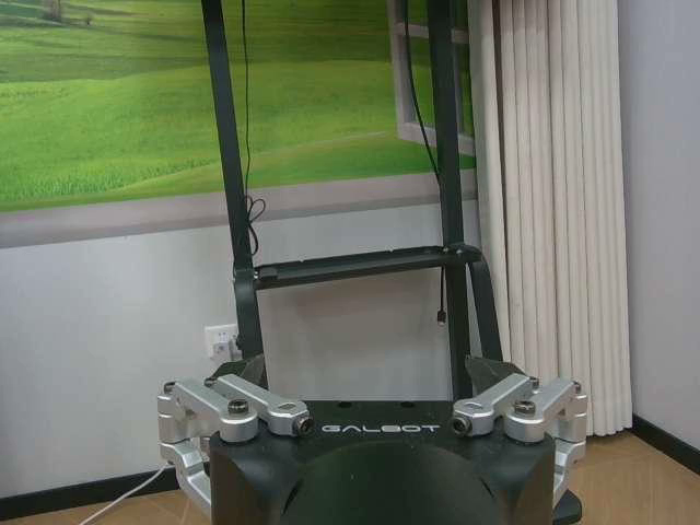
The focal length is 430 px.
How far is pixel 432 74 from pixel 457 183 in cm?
26.6

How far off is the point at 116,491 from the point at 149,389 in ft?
0.923

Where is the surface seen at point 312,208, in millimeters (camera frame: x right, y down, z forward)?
(-82, -149, 1114)

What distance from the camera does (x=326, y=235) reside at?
1.129 m

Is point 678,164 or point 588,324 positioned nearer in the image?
point 678,164

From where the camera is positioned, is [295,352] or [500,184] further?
[295,352]

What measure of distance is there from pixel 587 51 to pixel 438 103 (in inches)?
15.30

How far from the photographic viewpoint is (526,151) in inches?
40.73

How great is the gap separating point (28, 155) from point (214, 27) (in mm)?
532

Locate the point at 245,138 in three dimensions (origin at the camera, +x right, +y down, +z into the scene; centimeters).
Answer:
(-24.4, -31.7, 106.5)

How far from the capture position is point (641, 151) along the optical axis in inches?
41.59

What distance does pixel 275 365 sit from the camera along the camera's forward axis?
3.773 feet

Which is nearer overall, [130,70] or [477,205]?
[130,70]

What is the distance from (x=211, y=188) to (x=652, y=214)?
1.097 m

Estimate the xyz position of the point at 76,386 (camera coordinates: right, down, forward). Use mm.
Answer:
(-676, 306, 1074)

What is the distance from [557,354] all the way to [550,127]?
583mm

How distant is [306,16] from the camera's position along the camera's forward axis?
1049mm

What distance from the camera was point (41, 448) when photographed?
1.080m

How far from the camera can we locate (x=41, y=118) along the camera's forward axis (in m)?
0.985

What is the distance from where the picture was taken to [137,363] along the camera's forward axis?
109.0 cm

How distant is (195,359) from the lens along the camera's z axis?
111.2cm
